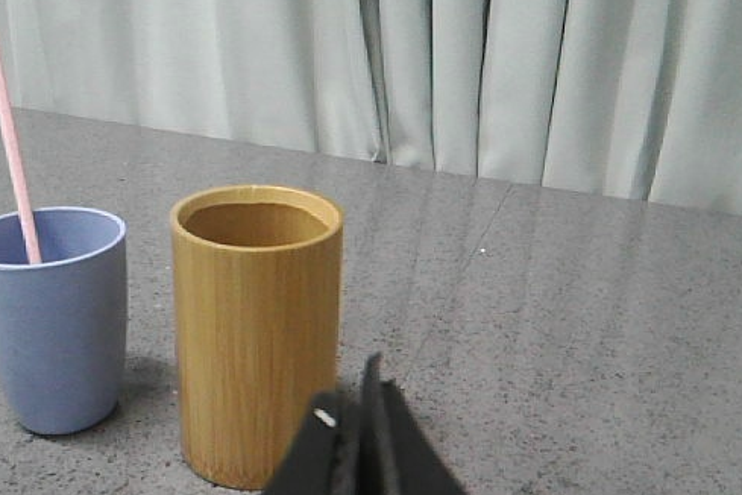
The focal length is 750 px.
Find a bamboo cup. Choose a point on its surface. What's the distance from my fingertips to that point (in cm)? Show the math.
Where the fingertips would meet: at (361, 447), depth ≈ 11.7 cm
Bamboo cup: at (231, 384), depth ≈ 34.2 cm
Ahead = object depth - fingertip depth = 34.2 - 11.7 = 22.5 cm
Right of the fingertips ≈ -5.4 cm
Down from the fingertips ≈ 3.3 cm
Distance = sqrt(ahead^2 + right^2 + down^2) = sqrt(22.5^2 + (-5.4)^2 + 3.3^2) = 23.4 cm
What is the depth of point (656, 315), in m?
0.552
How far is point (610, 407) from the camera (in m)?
0.443
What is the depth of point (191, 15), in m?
0.899
